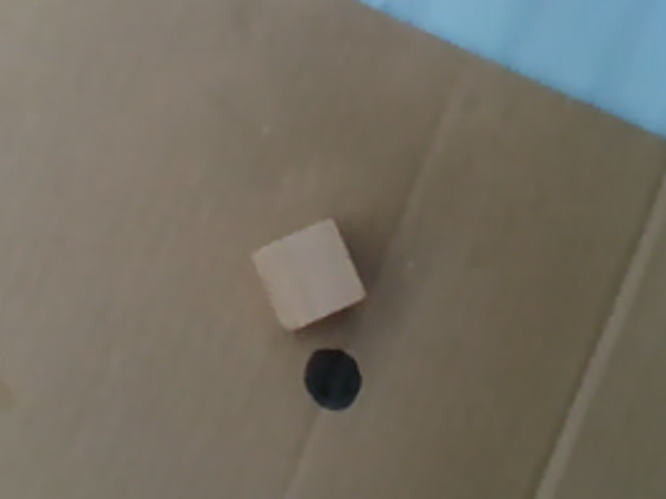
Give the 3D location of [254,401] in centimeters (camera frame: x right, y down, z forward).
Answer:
(-2.8, 5.4, 40.9)

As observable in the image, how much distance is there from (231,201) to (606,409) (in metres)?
0.157

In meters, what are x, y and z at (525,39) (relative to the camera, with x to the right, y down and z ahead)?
(0.071, -0.078, 0.432)

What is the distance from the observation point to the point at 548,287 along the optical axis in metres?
0.427

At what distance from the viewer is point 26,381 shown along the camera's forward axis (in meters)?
0.397

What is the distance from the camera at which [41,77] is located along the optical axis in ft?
1.308

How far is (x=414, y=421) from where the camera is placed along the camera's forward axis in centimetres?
41.8

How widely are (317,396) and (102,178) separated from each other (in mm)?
110

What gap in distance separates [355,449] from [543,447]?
69mm

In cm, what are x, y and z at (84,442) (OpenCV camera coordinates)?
(-8.8, 6.8, 40.0)

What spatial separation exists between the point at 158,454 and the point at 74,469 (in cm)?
3.0

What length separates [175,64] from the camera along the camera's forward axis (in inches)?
16.00

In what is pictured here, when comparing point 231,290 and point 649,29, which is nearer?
point 231,290

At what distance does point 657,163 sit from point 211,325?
0.576 ft

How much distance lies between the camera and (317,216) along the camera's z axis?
0.414 meters

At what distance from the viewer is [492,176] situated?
42.4 centimetres

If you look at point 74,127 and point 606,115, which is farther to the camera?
point 606,115

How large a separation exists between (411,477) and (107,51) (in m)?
0.188

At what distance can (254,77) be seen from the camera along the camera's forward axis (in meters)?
0.411

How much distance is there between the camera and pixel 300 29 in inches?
16.30

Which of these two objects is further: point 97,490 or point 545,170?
point 545,170
